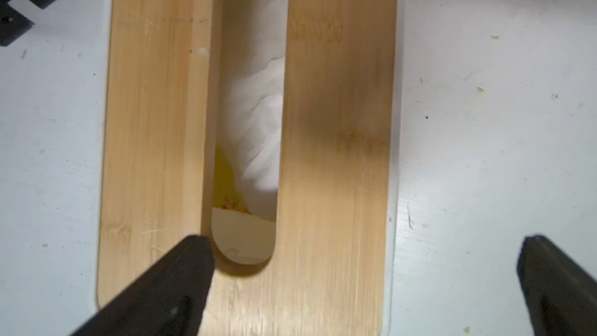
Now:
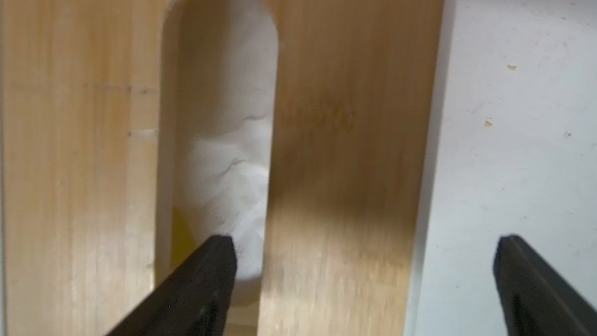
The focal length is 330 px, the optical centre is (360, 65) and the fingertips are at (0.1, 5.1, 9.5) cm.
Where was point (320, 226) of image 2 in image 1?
[320, 117]
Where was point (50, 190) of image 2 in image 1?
[137, 95]
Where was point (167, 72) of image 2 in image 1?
[216, 10]
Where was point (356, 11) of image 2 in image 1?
out of view
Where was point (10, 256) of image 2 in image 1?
[108, 145]
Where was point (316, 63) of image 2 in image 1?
out of view
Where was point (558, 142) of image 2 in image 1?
[546, 104]
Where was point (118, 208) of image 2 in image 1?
[181, 107]
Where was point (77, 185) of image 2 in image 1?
[155, 91]
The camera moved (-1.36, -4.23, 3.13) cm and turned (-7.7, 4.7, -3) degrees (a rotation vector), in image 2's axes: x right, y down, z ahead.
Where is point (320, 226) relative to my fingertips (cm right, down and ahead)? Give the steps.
Same point in image 1: (320, 117)
Lens distortion: small
Corrected for the turn = (320, 117) rotated by (7.7, -4.7, 3) degrees = (291, 70)
Disparity in y = 70 - 226 = -156 px
Pixels from centre = 70 - 65 = 5 px
Depth = (focal length * move down - pixels from centre * move ahead) / disparity = (330 * (-4.23) - 5 * 3.13) / (-156) = (-1395.9 - 15.65) / (-156) = -1411.55 / (-156) = 9.0 cm
Right of the camera ~ -1.1 cm
Down from the camera ~ 4.2 cm
From the fingertips = (right, down, depth) - fingertips = (-1.1, 4.2, 9.0) - (0.1, 5.1, 9.5) = (-1.2, -0.9, -0.5) cm
Between the fingers? yes
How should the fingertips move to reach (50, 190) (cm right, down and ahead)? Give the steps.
Same point in image 1: (137, 95)
Lens distortion: small
Corrected for the turn = (137, 95) rotated by (7.7, -4.7, 3) degrees = (95, 38)
Disparity in y = 38 - 190 = -152 px
Pixels from centre = 38 - 65 = -27 px
Depth = (focal length * move down - pixels from centre * move ahead) / disparity = (330 * (-4.23) - (-27) * 3.13) / (-152) = (-1395.9 - (-84.51)) / (-152) = -1311.39 / (-152) = 8.6 cm
Right of the camera ~ -8.1 cm
Down from the camera ~ 3.1 cm
From the fingertips = (right, down, depth) - fingertips = (-8.1, 3.1, 8.6) - (0.1, 5.1, 9.5) = (-8.2, -2.0, -0.9) cm
Between the fingers? no
